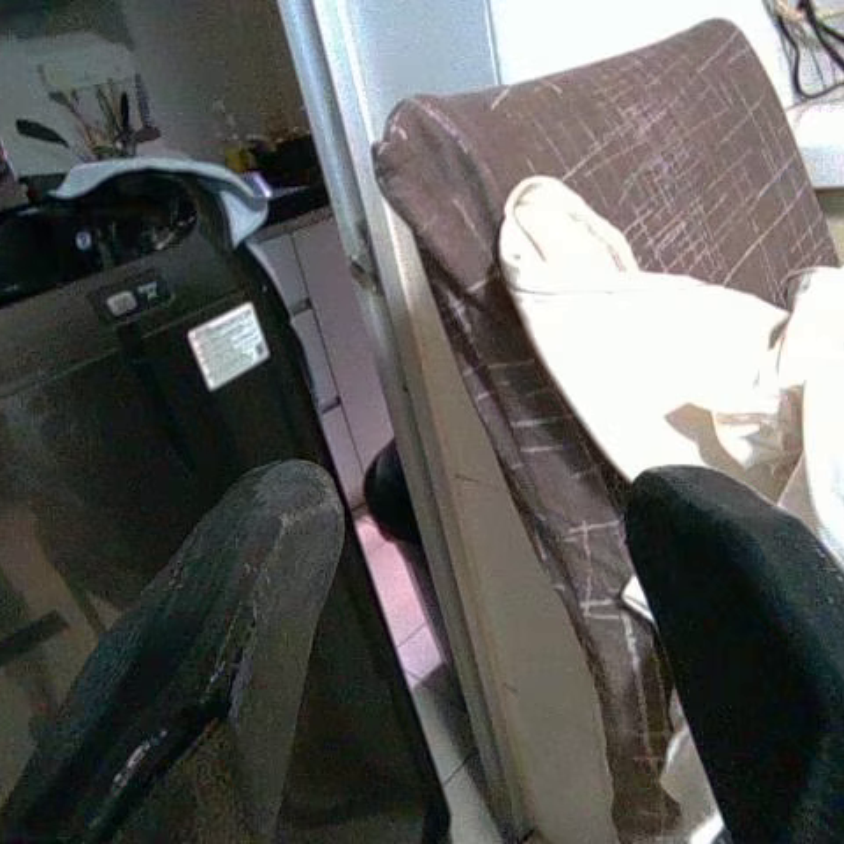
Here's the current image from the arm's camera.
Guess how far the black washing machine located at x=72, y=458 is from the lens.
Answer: 46.0cm
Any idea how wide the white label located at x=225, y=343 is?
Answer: 5.6cm
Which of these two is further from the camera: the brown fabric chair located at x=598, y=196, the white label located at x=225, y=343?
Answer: the white label
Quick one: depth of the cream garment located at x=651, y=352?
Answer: 33.4cm
